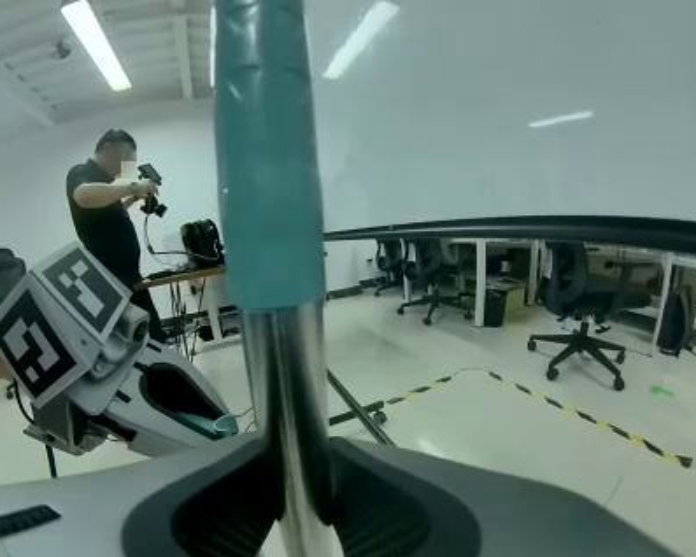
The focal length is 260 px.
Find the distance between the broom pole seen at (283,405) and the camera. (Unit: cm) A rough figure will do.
Close to 7 centimetres.

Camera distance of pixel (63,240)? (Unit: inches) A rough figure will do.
Its depth is about 75 inches.

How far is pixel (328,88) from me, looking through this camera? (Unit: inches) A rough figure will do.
19 inches, roughly.

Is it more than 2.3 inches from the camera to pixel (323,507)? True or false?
true

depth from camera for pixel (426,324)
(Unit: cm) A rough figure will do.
It's roughly 223 centimetres from the lens.

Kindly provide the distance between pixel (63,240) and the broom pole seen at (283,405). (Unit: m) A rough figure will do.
Somewhere around 3.56 metres.

